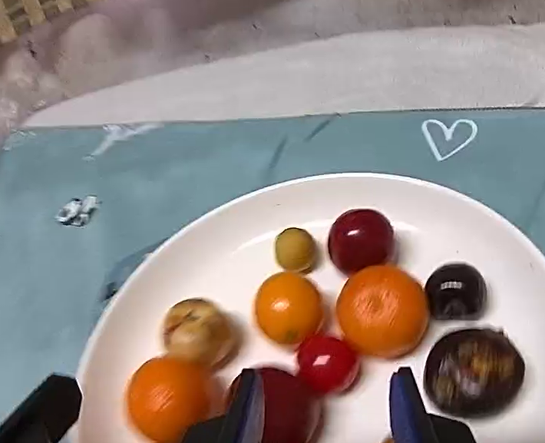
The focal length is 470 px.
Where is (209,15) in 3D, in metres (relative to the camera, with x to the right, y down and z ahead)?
(-0.152, -0.472, 1.007)

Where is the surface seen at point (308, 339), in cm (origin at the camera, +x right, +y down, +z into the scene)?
(1.7, 5.6, 21.9)

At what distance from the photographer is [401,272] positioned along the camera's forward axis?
218mm

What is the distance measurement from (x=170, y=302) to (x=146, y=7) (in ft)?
3.127

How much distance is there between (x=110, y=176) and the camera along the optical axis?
1.473ft

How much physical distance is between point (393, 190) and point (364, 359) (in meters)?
0.104

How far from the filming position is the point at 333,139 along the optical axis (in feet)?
1.222

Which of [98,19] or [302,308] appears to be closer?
[302,308]

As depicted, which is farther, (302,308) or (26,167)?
(26,167)

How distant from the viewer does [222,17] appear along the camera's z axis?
3.296ft

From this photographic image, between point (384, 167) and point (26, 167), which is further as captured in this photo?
point (26, 167)

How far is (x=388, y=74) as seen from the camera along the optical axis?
1.415 feet

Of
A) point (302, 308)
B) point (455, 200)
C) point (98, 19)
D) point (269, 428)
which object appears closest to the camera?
point (269, 428)

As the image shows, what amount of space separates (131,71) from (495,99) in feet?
3.321

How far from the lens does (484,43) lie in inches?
16.49

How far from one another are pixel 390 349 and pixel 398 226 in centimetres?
8.3

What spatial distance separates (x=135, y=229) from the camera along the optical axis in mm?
373

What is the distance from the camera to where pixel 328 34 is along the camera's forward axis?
0.984m

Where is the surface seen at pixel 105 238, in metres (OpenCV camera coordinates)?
(-0.140, 0.012, 0.376)

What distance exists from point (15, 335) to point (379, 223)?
11.45 inches

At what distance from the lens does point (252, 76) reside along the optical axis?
0.517m

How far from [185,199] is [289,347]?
185 millimetres

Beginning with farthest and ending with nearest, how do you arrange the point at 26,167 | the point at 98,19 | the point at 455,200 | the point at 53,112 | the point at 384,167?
the point at 98,19, the point at 53,112, the point at 26,167, the point at 384,167, the point at 455,200
